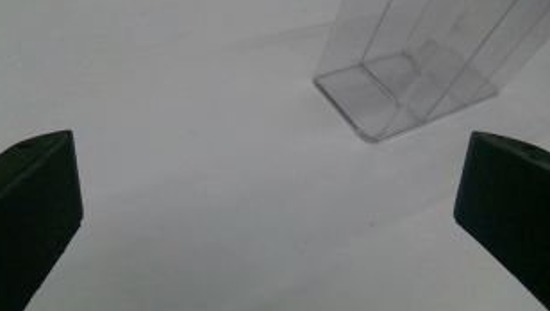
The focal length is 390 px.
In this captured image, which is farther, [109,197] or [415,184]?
[415,184]

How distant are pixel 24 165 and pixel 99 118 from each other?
0.440 ft

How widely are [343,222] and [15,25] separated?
0.733ft

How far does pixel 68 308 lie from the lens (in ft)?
0.46

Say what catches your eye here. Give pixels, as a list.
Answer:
- clear box (436, 34)

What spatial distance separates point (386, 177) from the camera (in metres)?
0.21

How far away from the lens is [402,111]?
0.710ft

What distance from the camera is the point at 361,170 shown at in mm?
213

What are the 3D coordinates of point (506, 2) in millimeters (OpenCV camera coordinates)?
(100, -66, 173)

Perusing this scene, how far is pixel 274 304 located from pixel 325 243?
1.50 inches

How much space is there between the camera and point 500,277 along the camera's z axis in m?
0.19

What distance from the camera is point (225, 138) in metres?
0.21

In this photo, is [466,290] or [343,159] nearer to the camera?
[466,290]

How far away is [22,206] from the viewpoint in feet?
0.22

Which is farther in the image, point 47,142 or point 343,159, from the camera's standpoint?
point 343,159

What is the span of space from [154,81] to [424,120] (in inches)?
6.36

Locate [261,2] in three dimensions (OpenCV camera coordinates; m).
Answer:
(-0.010, -0.117, 0.293)

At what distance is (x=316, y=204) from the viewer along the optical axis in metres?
0.19
